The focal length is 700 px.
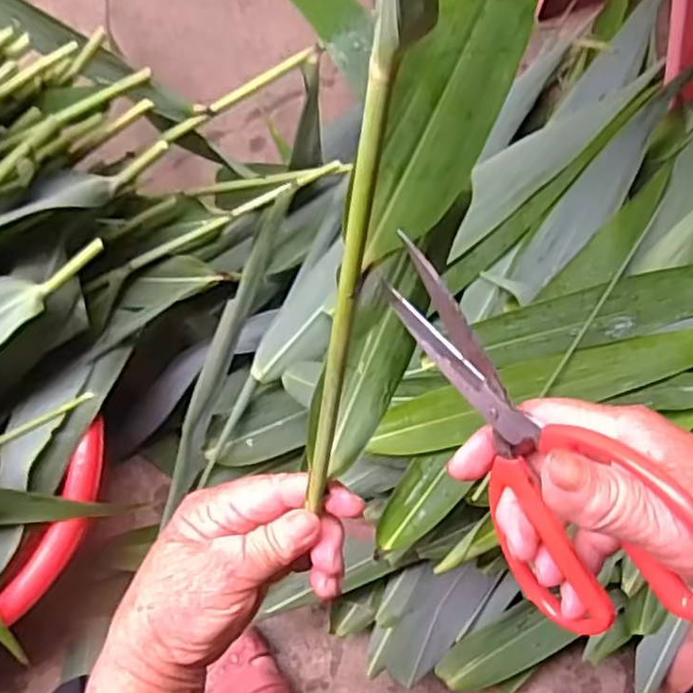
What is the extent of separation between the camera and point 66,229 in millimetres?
686

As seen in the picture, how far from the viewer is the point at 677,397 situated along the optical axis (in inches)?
24.07

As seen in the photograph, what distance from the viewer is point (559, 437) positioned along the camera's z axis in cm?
25.2

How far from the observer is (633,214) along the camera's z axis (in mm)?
689

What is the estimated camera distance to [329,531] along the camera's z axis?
36.3cm

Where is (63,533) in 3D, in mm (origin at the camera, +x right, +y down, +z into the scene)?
(-254, 183, 686)

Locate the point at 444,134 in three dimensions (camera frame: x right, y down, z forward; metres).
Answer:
(0.047, -0.086, 0.324)

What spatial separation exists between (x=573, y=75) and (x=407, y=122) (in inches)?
21.92

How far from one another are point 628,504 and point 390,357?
17.9 cm

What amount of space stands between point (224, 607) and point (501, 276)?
458mm

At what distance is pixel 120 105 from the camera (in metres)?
0.756

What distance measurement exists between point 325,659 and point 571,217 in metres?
0.541

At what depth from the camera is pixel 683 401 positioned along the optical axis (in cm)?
61.0

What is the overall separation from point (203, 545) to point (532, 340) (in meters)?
0.407

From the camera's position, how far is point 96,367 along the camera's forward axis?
71.9 centimetres

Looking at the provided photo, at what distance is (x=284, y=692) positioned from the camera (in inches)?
27.73

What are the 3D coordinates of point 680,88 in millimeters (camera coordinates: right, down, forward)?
(341, -251, 720)
